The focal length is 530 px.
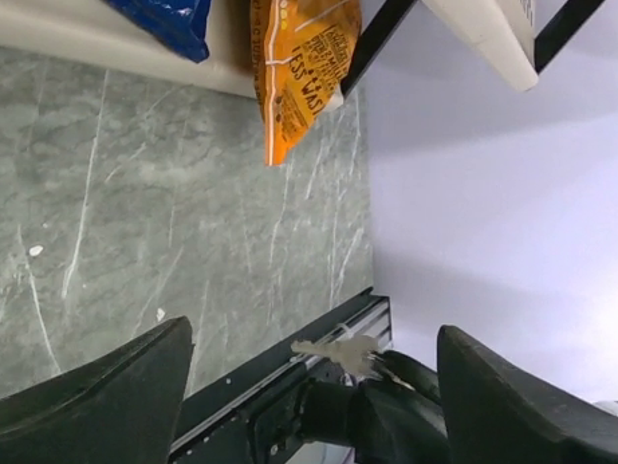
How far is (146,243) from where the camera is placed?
37.0cm

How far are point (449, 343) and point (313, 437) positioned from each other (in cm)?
45.2

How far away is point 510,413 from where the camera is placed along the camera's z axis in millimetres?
81

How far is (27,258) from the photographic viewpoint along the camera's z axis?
0.959 feet

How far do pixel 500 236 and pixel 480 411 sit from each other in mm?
662

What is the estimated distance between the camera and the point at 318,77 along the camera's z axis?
0.44 meters

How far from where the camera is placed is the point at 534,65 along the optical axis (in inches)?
19.80

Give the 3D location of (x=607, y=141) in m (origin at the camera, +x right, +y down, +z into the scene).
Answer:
(0.371, -0.112, 0.639)

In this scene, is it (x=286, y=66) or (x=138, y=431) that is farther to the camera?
(x=286, y=66)

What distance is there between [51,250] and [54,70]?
0.10 m

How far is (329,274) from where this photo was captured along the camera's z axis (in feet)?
2.07

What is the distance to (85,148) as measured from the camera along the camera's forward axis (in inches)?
12.89

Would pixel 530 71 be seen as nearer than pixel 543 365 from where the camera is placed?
Yes

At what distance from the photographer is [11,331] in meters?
0.28

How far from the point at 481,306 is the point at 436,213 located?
149 mm

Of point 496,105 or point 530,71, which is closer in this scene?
point 530,71

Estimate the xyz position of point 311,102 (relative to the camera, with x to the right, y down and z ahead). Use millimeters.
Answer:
(3, -106, 440)
